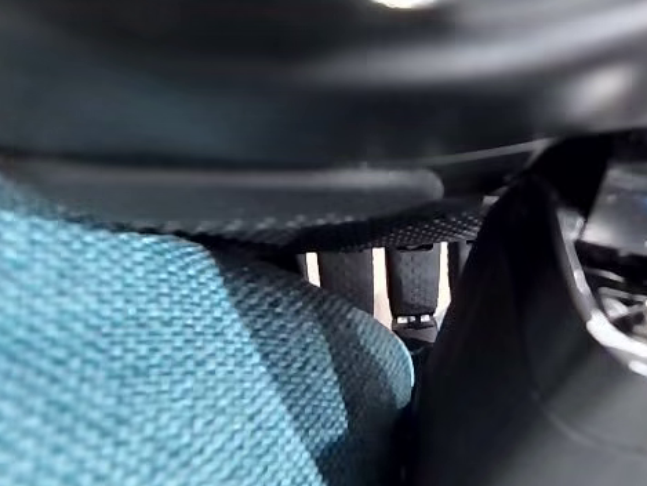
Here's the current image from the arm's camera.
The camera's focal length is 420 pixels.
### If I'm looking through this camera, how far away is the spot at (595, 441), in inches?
Around 2.0 inches

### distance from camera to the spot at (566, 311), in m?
Around 0.051 meters

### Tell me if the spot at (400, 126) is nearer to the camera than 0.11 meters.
Yes

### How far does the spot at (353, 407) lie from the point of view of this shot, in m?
Around 0.068 meters

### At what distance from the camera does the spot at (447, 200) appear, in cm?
Around 7.2 centimeters

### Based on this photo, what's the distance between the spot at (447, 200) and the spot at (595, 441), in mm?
Around 43 millimeters

